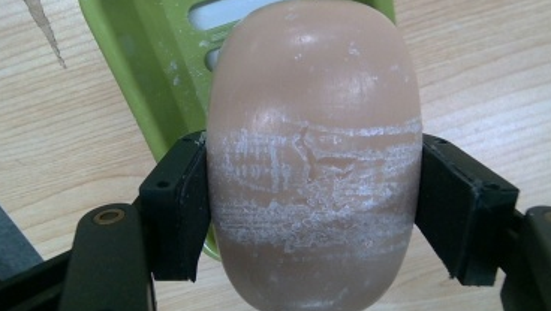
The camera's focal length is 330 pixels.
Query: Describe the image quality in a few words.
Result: Fairly clear, slightly grainy
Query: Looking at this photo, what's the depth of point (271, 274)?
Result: 0.079 m
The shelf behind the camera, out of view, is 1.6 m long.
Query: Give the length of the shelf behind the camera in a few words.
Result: 1.6 m
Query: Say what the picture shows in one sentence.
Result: A black gripper holds a tan, rounded bar that looks like soap, with whitish flaky marks, above a green tray on a light wooden surface.
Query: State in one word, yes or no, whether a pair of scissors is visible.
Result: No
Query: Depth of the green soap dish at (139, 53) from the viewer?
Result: 0.112 m
